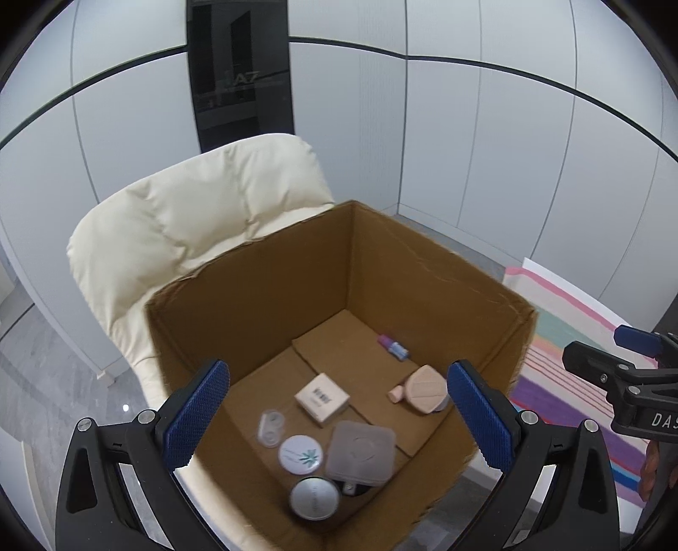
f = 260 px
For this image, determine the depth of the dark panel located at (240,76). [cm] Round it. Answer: 61 centimetres or so.
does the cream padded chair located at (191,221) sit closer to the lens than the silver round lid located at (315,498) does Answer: no
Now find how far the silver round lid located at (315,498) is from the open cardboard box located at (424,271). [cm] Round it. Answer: Just about 29 centimetres.
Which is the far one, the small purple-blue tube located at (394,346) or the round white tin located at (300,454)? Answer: Farther: the small purple-blue tube
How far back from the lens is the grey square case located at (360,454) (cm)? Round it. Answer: I'd say 27 centimetres.
